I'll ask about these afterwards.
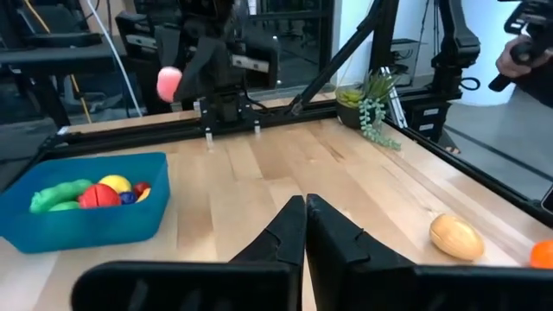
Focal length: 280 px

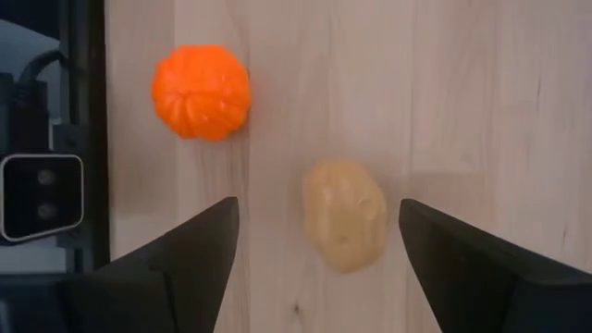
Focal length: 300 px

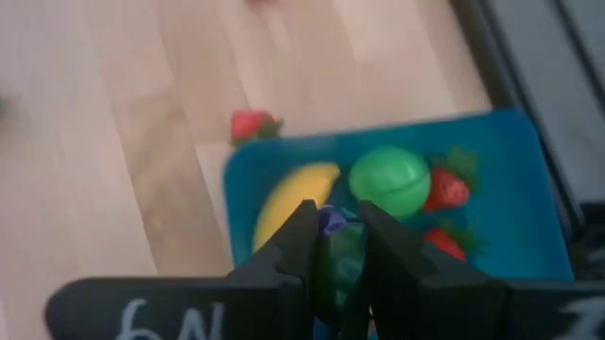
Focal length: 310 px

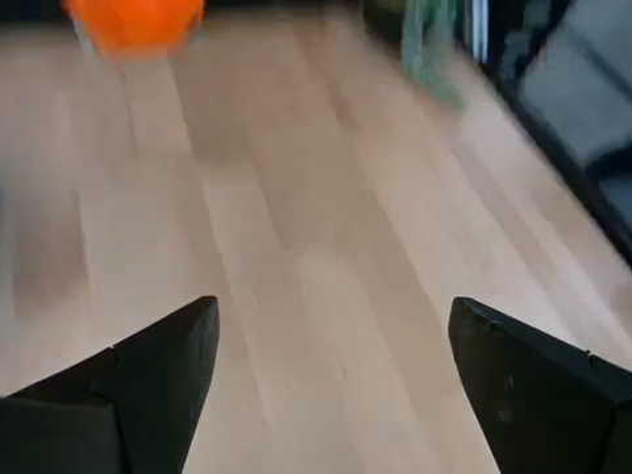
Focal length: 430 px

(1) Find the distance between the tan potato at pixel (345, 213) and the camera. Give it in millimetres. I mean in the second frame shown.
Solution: 147 millimeters
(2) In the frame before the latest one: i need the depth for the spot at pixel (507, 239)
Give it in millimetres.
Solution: 211 millimeters
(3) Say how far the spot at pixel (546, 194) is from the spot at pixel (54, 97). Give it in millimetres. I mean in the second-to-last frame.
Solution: 336 millimeters
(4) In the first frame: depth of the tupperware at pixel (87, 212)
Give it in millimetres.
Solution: 317 millimeters
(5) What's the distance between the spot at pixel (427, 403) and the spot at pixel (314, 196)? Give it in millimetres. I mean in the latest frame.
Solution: 178 millimeters
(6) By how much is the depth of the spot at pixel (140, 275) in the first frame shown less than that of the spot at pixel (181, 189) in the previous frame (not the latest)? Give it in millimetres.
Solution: 182 millimeters
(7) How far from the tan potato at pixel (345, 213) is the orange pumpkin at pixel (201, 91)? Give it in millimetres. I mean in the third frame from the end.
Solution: 94 millimeters
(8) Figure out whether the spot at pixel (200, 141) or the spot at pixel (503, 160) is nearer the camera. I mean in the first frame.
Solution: the spot at pixel (200, 141)
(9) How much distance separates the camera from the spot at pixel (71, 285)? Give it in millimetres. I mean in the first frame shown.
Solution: 304 millimeters
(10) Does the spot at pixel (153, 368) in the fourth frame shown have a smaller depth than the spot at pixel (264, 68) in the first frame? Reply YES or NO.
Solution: YES
